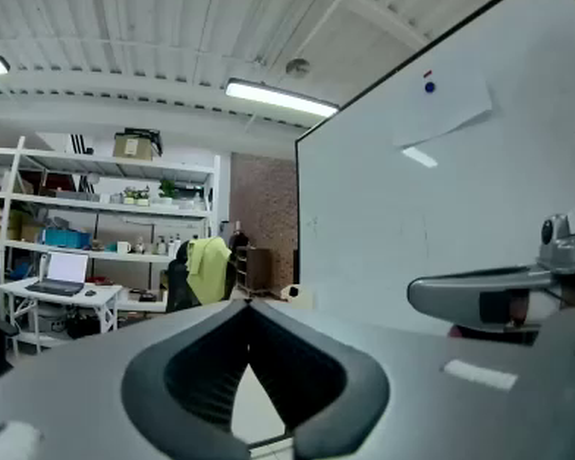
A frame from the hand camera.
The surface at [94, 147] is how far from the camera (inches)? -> 141.6 inches
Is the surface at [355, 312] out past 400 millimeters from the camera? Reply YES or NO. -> YES
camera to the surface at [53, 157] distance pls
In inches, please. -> 50.1 inches
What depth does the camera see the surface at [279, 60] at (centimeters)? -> 179.8 centimeters
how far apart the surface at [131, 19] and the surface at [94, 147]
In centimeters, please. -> 406.3 centimeters
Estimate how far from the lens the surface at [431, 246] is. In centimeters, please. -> 55.4 centimeters
